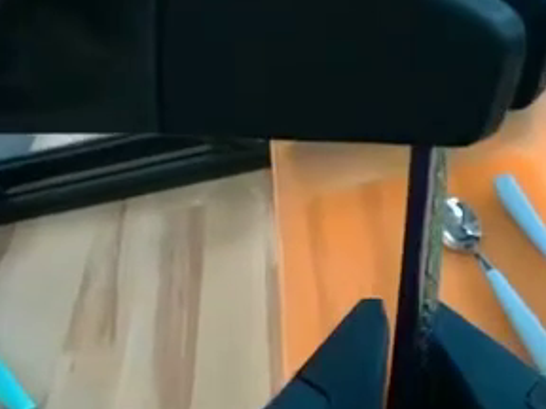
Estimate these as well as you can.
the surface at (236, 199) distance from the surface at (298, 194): 6.5 cm
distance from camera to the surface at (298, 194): 43.6 cm
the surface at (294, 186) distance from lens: 42.4 cm
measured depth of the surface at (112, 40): 6.9 cm
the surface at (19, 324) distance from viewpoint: 43.5 cm
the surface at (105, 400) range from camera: 36.7 cm
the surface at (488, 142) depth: 43.4 cm
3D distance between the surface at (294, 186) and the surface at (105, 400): 17.7 cm
